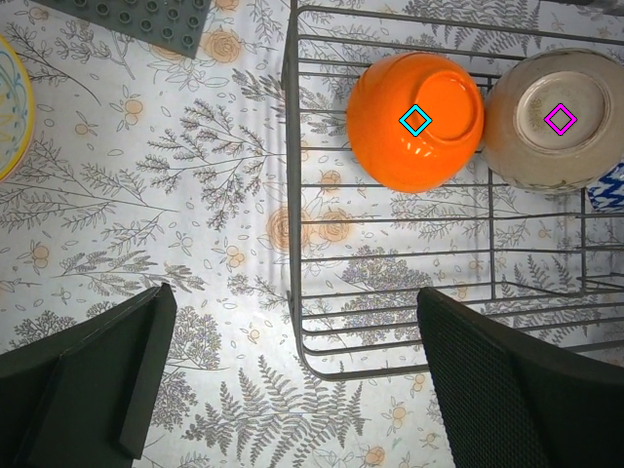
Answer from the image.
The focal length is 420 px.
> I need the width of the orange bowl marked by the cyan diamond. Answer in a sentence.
I'd say 10.7 cm.
